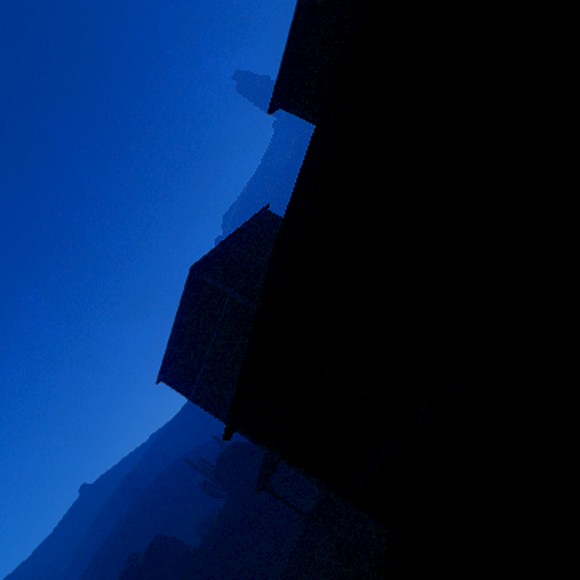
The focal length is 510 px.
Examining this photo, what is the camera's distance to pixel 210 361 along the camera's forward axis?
84.3 ft

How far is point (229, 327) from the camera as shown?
24.1 metres

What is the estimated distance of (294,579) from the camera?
86.2 ft

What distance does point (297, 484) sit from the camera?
41.3 meters

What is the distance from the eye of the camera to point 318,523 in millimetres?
25187

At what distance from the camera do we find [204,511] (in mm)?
68344

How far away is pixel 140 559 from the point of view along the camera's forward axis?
163ft

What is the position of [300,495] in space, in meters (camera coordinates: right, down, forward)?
(0.57, 15.60, 40.30)

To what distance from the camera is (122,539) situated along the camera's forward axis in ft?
229

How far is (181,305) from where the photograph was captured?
80.7 ft
